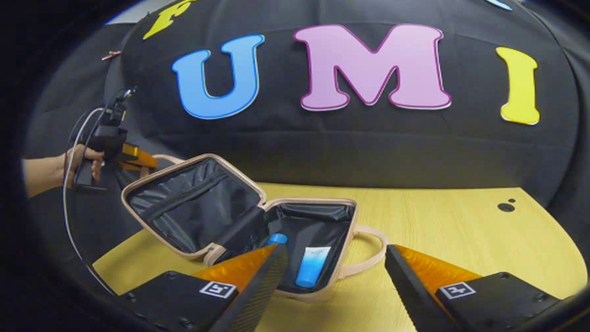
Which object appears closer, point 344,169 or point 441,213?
point 441,213

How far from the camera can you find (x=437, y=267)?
0.259ft

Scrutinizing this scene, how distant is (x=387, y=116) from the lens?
1.363 ft

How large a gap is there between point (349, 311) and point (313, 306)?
2.40 inches

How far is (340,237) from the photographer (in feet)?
1.163

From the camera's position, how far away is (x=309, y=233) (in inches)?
15.37

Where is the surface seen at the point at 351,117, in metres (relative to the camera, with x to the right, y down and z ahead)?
(0.129, -0.133, 0.447)

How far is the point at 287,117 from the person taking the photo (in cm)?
50.1

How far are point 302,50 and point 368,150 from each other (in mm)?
337

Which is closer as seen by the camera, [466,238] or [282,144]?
[466,238]

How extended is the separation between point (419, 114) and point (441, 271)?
0.426 m

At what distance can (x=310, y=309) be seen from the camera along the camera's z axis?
0.784ft

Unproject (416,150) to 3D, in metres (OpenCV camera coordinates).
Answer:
(0.303, -0.050, 0.435)

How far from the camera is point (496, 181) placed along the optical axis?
0.366 metres

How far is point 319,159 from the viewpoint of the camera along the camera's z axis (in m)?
0.547

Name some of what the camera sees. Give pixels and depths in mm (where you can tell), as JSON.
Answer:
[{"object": "light blue tube", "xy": [310, 264]}, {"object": "cable", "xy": [66, 220]}, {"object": "wooden table", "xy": [470, 244], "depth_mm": 255}, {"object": "blue bottle", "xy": [275, 239]}, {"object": "pink suitcase", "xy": [314, 295]}]

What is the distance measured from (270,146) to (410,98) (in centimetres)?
39.7
